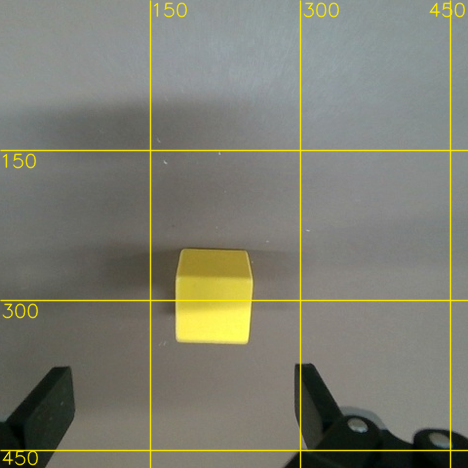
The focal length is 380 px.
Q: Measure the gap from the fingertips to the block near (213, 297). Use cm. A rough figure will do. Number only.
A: 9
